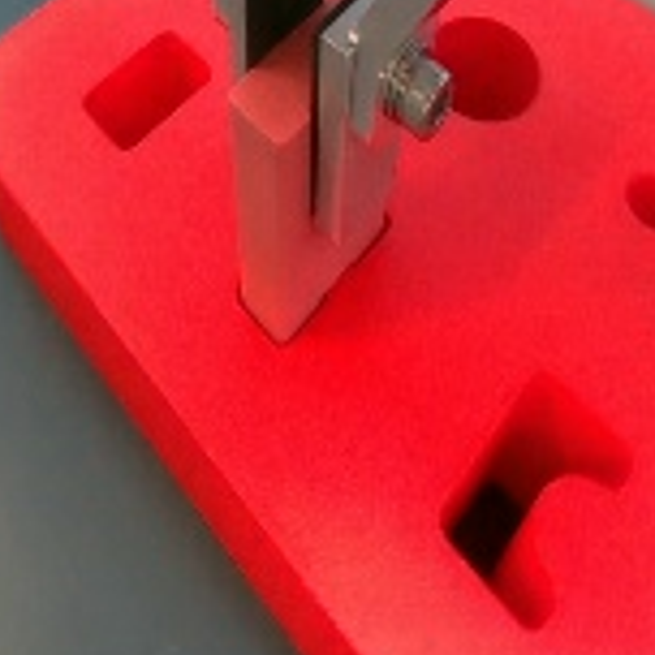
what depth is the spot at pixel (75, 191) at 0.182 m
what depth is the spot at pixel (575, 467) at 0.174 m
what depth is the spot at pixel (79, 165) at 0.186 m
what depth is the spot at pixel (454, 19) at 0.215 m
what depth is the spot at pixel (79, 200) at 0.181 m
